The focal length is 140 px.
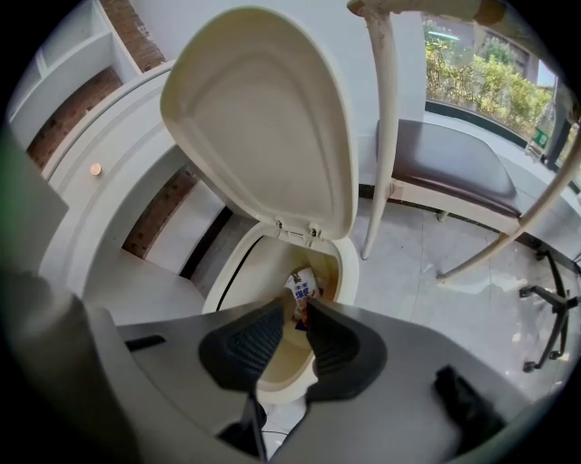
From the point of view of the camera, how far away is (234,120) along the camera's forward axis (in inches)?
3.47

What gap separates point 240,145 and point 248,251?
191mm

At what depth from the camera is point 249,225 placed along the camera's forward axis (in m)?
0.923

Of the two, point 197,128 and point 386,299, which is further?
point 386,299

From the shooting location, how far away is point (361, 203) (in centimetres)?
69.2

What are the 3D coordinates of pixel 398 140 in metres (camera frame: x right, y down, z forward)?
(0.257, -0.220, 0.247)

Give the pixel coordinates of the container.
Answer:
(302,283)

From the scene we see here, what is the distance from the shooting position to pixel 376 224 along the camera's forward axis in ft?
1.092

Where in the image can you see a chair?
[453, 163]

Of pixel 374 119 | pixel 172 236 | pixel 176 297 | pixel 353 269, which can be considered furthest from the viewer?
pixel 172 236

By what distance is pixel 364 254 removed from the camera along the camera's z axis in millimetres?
502

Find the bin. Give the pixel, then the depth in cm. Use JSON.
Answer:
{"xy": [349, 276], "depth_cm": 16.2}

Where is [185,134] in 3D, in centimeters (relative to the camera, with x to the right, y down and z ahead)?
(-12.1, -10.9, 11.0)

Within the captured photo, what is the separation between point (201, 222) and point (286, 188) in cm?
94.6

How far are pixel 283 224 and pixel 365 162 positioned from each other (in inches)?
21.43

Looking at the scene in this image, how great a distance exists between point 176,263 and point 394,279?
47.42 inches

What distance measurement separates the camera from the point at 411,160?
0.204 m

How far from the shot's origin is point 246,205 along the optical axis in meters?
0.223

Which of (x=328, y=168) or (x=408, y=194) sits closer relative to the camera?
(x=328, y=168)

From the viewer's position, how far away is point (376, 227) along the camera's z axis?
13.55 inches
